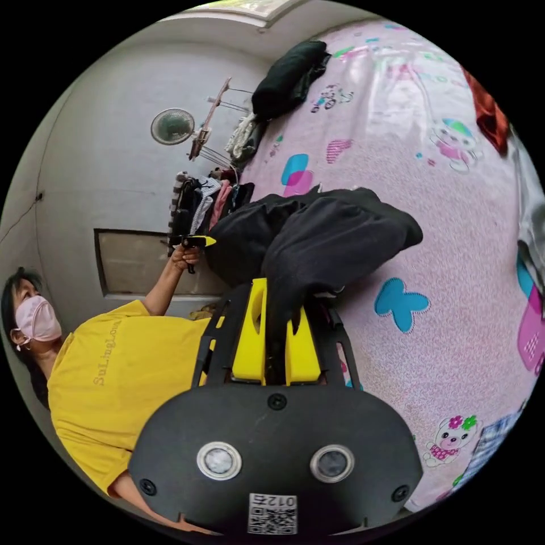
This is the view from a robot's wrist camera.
Going straight from the surface at (163,188) to the surface at (241,159) covers 95.7cm.
Looking through the camera, the surface at (163,188) is about 117.5cm away.
Seen from the camera, the surface at (241,159) lies at a depth of 80.5cm.
The z-distance from the camera to the surface at (147,229) is 128.9cm.
The vector from the surface at (279,154) to the surface at (150,258) has a length of 172.9cm.
Along the camera's viewing axis, the surface at (244,407) is 4.1cm out.
Of the two, the surface at (351,170) and the surface at (279,154), the farther is the surface at (279,154).
